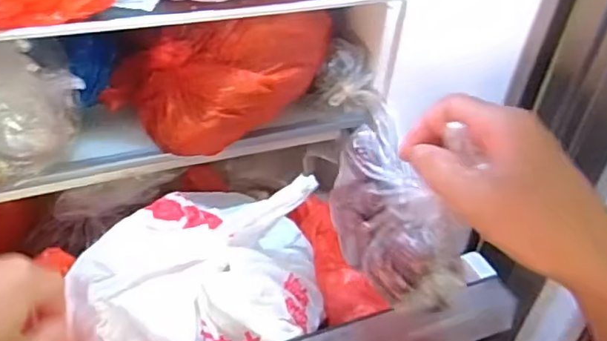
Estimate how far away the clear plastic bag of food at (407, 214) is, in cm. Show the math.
Opposite edges: (358, 93), (441, 304)
Real size ≈ 14.3 cm
Size in pixels = sqrt((441 - 358)^2 + (304 - 93)^2) = 227 px
Focal length ≈ 570 px
Distance = focal length * real size / size in pixels = 570 * 14.3 / 227 = 35.9 cm
